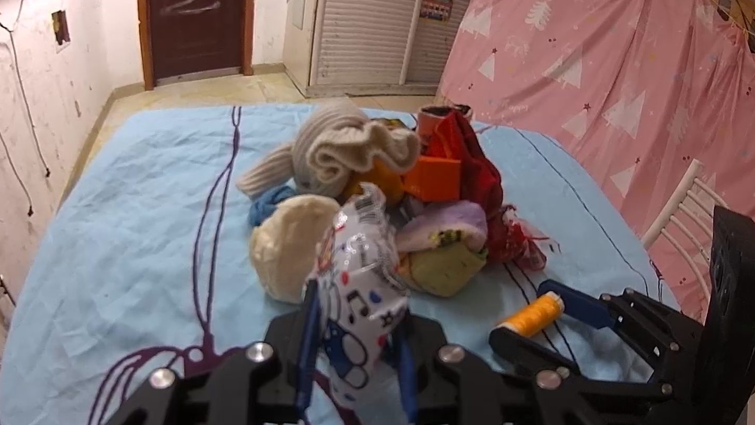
### With +z pointing forward from the camera, does the printed wrapper at column 362, row 292 have the greater z coordinate compared with the orange roll at column 530, row 320?
(A) no
(B) yes
(A)

### A curtain drawn sideways across the camera's view hides the printed wrapper at column 362, row 292 sooner than the orange roll at column 530, row 320. Was it drawn from the left or right?
(A) left
(B) right
(A)

### If you set aside whichever of the orange roll at column 530, row 320 and the printed wrapper at column 362, row 292 is farther from the camera, is the printed wrapper at column 362, row 292 what remains?
(A) yes
(B) no
(A)

### Which way would a fan aimed from the printed wrapper at column 362, row 292 at the orange roll at column 530, row 320 push the air, right or left as seen by the camera?
(A) left
(B) right
(B)

